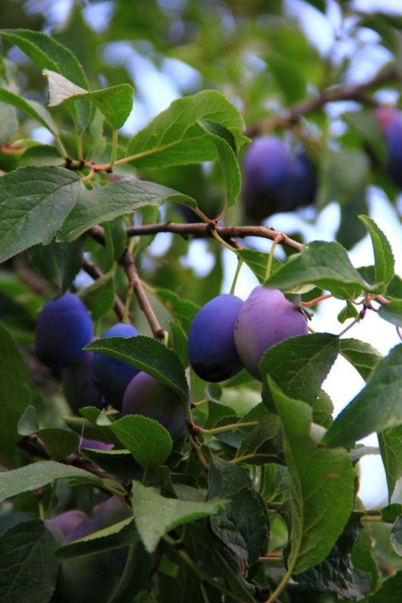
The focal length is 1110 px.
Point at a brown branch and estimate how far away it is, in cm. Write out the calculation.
Location: (219, 229)
Endpoints: (129, 227), (302, 246)
Size in the image = √((302 − 129)² + (246 − 227)²) = 174 px
Real size ≈ 8.6 cm
Distance = focal length × real size / size in the image = 1110 × 8.6 / 174 = 54.9 cm
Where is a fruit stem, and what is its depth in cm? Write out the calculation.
Location: (227, 427)
Endpoints: (200, 431), (257, 423)
Size in the image = √((257 − 200)² + (431 − 423)²) = 58 px
Real size ≈ 2.7 cm
Distance = focal length × real size / size in the image = 1110 × 2.7 / 58 = 51.7 cm
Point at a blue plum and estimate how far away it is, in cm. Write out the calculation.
Location: (266, 325)
Endpoints: (243, 360), (283, 295)
Size in the image = √((283 − 243)² + (360 − 295)²) = 76 px
Real size ≈ 3.4 cm
Distance = focal length × real size / size in the image = 1110 × 3.4 / 76 = 49.7 cm
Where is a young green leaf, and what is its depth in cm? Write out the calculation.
Location: (313, 486)
Endpoints: (270, 379), (322, 560)
Size in the image = √((322 − 270)² + (560 − 379)²) = 188 px
Real size ≈ 7.6 cm
Distance = focal length × real size / size in the image = 1110 × 7.6 / 188 = 44.9 cm
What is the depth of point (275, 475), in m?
0.549
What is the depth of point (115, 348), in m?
0.487
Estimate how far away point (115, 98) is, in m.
0.531
